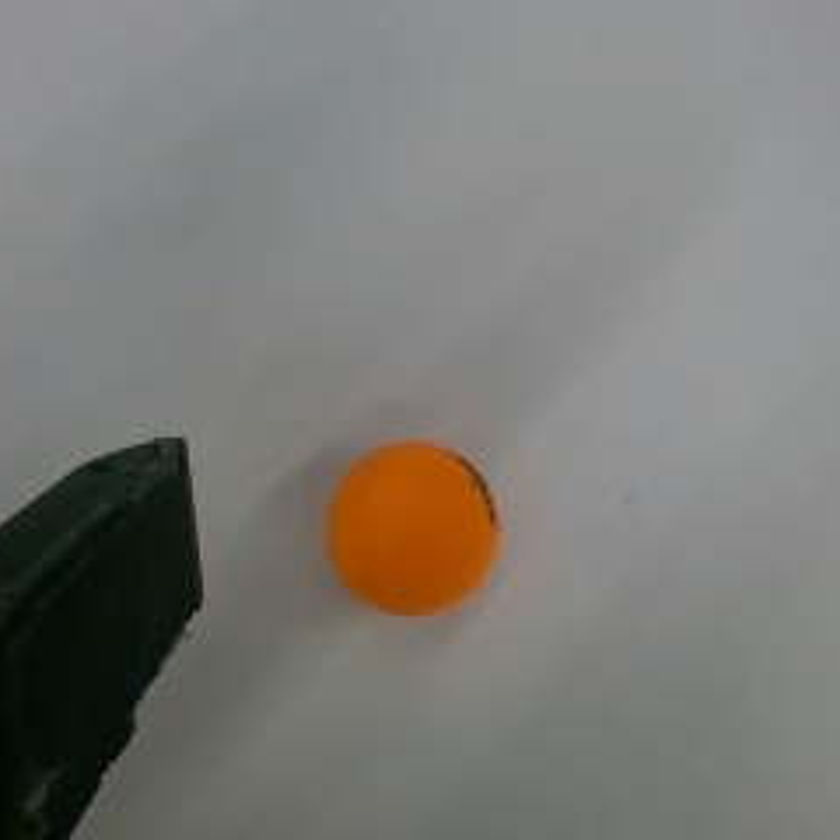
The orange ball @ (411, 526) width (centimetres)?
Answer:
3.8 centimetres.
